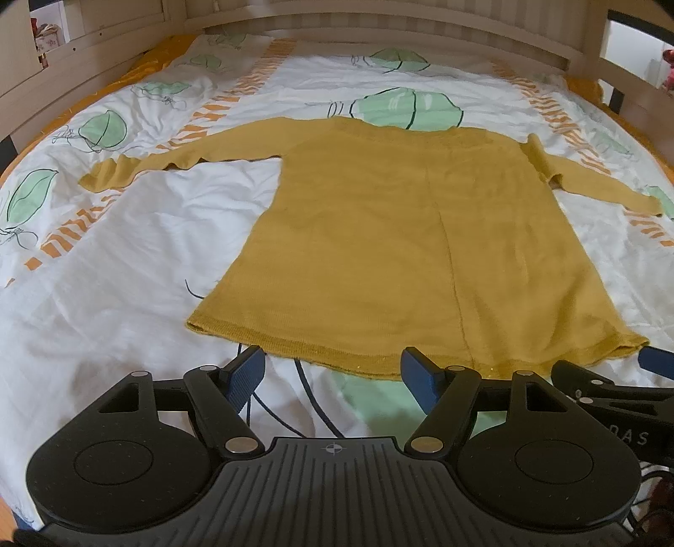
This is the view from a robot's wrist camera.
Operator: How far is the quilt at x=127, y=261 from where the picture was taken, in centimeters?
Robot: 21.6cm
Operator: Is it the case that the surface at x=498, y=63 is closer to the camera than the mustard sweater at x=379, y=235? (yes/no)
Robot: No
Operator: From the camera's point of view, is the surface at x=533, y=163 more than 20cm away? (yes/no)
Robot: Yes
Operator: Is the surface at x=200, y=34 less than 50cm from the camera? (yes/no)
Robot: No
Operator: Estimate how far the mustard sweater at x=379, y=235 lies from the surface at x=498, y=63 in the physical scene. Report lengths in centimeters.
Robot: 110.2cm
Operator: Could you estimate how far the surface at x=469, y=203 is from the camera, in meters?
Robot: 0.329m
